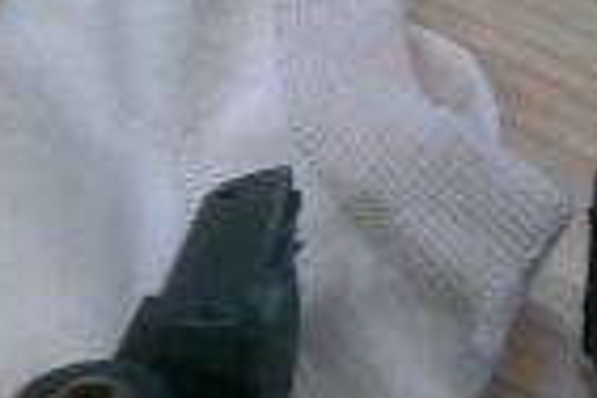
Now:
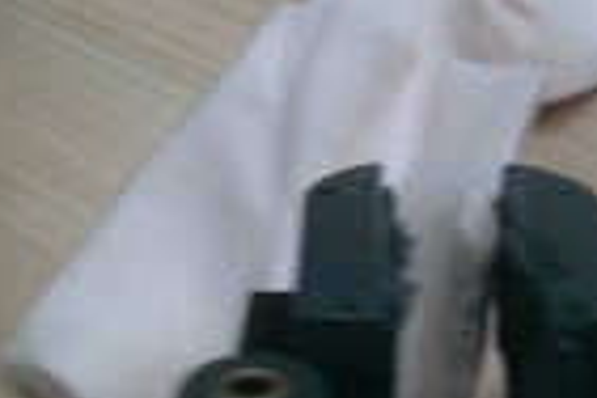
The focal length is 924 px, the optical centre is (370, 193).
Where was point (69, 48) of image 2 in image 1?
out of view
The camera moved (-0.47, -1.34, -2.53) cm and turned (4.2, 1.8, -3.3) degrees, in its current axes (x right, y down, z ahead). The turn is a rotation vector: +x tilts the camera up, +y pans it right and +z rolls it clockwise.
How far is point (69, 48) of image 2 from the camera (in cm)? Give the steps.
Same point in image 1: out of view, so can't triangulate
Depth by eye ≈ 20.0 cm
